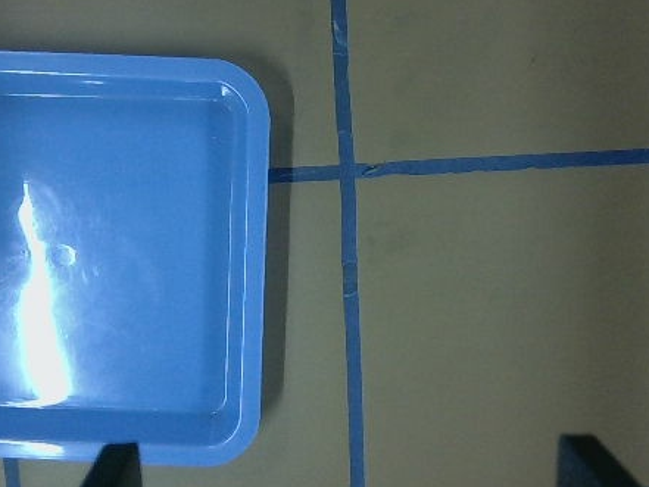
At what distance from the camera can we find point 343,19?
438 mm

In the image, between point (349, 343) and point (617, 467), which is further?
point (349, 343)

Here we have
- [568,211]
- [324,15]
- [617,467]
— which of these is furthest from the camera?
[568,211]

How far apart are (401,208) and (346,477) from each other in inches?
7.71

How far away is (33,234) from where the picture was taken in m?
0.46

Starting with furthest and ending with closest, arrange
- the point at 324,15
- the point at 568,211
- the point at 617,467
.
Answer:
the point at 568,211, the point at 324,15, the point at 617,467

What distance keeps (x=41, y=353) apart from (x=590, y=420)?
38.5 cm

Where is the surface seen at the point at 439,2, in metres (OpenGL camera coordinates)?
(0.074, 0.156, -0.437)

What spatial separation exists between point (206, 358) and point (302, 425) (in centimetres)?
8.3

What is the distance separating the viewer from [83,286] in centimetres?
46.5

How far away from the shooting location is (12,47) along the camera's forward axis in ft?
1.43

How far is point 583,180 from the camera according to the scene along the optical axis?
0.46 meters

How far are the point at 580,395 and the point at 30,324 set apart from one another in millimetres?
385

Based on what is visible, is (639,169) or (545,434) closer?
(639,169)

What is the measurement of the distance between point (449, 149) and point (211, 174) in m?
0.16

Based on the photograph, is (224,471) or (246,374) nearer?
(246,374)

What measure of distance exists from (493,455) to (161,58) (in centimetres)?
35.2

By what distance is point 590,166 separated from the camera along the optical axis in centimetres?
46.0

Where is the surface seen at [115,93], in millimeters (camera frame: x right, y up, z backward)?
(-136, 98, -437)

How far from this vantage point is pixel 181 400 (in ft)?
1.58

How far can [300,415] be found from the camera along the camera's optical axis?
0.49 meters

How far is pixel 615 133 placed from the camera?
1.497 ft

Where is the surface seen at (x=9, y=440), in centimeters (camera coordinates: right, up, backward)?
(-20.9, -13.1, -45.3)
